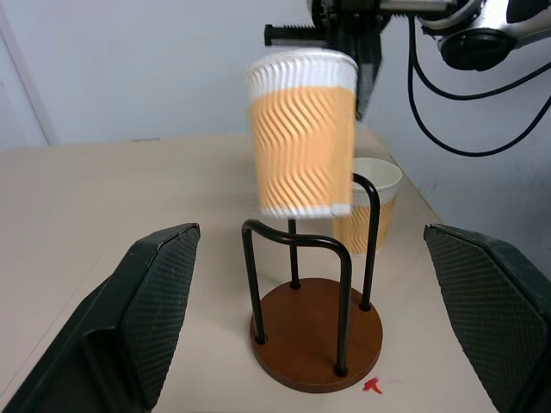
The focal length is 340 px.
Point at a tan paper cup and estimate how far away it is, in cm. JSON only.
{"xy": [303, 88], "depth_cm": 17.9}
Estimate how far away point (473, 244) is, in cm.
7.9
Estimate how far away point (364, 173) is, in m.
0.368
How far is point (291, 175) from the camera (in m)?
0.187
